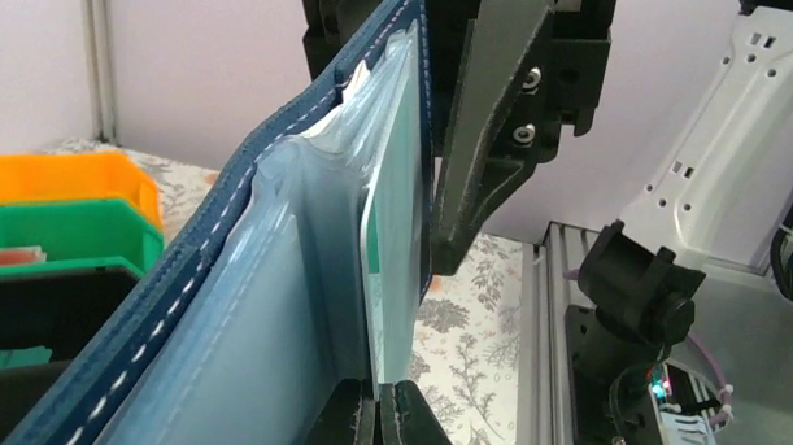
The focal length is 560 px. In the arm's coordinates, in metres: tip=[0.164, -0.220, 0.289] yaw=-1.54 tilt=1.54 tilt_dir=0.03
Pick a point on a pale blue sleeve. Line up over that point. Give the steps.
Pale blue sleeve: pixel (207, 419)
Going straight down, the gripper lands: below the picture
Error right in the picture ≈ -0.023 m
Error up in the picture ≈ -0.024 m (as if seen from straight overhead; perspective puts the point's pixel above the landing spot)
Picture right, in the arm's axes = (cos(yaw), sin(yaw)) = (cos(-1.54), sin(-1.54)) = (0.031, -1.000)
Picture up, in the arm's axes = (-sin(yaw), cos(yaw)) = (1.000, 0.031)
Move = error right · picture right + error up · picture up = -0.023 · (0.031, -1.000) + (-0.024) · (1.000, 0.031) = (-0.025, 0.022) m
New position = tip + move = (0.164, -0.220) + (-0.025, 0.022) = (0.139, -0.198) m
Length of the move = √((-0.025)² + 0.022²) = 0.033 m
Already lined up (within 0.02 m)? 0.033 ≥ 0.02, so no
